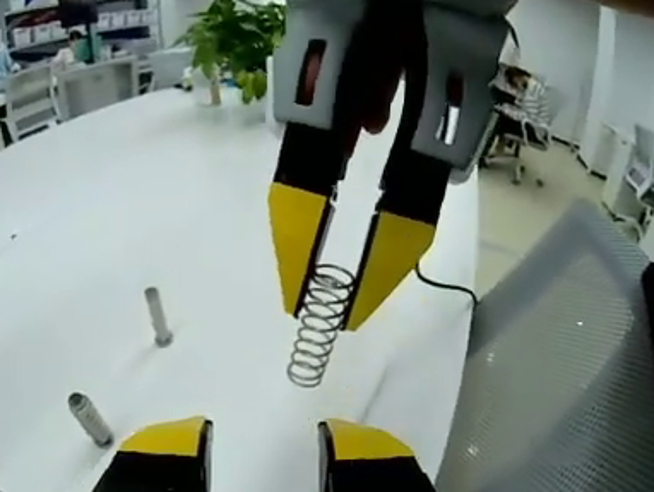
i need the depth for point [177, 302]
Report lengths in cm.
32.6 cm
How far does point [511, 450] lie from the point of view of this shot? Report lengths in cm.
21.5 cm
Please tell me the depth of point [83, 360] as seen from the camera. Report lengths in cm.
25.0 cm
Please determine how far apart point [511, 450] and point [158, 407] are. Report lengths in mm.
269 mm
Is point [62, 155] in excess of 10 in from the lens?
yes
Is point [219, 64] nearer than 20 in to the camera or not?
no
